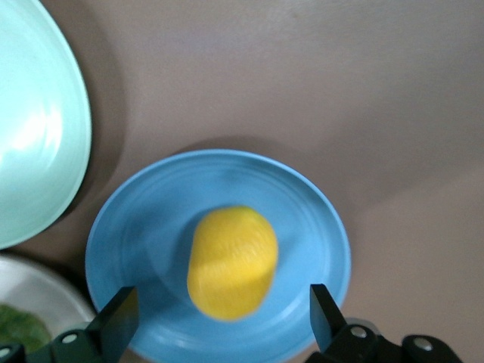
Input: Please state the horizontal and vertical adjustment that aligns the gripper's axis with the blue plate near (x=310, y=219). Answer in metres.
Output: 0.062 to the right, then 0.025 up
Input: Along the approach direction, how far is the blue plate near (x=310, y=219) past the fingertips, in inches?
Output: 2.4
